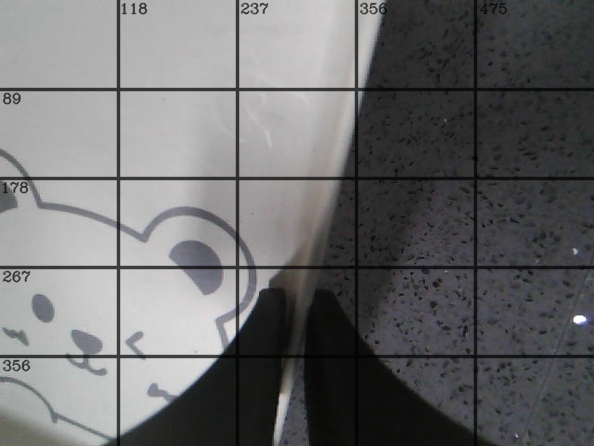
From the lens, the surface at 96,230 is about 15 centimetres away.
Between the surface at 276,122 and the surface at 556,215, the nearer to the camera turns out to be the surface at 276,122.
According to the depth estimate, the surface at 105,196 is 14 centimetres from the camera.
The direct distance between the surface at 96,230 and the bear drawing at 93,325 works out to 4 centimetres.
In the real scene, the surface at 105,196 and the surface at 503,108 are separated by 14 centimetres, point to point.
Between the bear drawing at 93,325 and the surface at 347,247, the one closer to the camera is the bear drawing at 93,325.
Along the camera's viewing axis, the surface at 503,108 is 17 centimetres out.
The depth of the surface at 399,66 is 18 centimetres.
